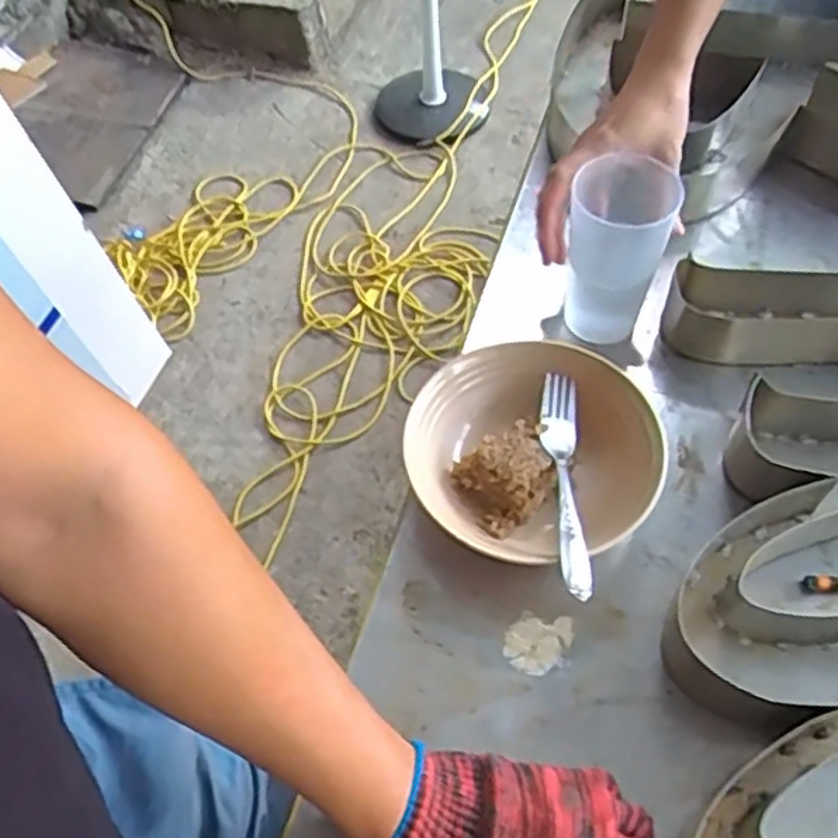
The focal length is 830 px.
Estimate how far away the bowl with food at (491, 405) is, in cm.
56.0
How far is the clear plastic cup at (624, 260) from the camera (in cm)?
62.3
